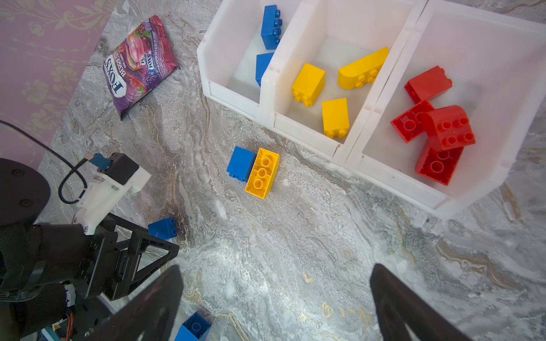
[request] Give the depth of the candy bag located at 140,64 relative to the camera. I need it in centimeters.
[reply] Approx. 35.7 cm.
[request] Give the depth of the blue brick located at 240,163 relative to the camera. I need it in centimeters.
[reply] Approx. 27.9 cm.
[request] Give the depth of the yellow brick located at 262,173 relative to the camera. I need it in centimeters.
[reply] Approx. 28.4 cm.
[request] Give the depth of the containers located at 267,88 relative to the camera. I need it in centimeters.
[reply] Approx. 23.9 cm.
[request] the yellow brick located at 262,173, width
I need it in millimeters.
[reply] Approx. 38 mm.
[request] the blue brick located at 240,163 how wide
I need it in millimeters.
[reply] Approx. 36 mm.
